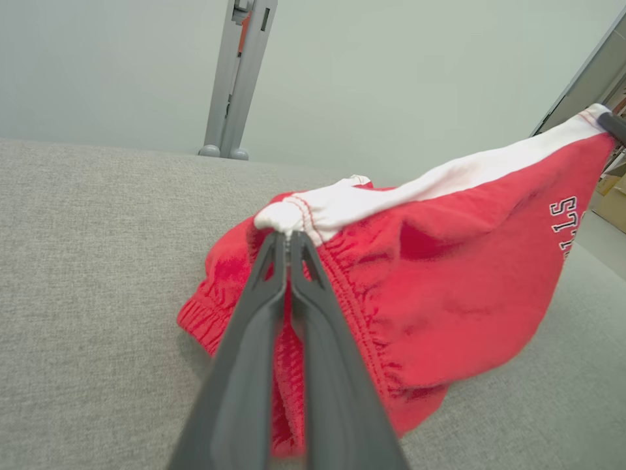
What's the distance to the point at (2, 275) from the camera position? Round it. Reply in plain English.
The depth of the point at (2, 275) is 15 centimeters.
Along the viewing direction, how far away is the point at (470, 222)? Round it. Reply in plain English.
Relative to the camera, the point at (470, 222) sits at a depth of 17 centimeters.
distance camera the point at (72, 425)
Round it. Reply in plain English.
In camera coordinates, the point at (72, 425) has a depth of 12 centimeters.
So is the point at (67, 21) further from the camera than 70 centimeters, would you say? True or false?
false
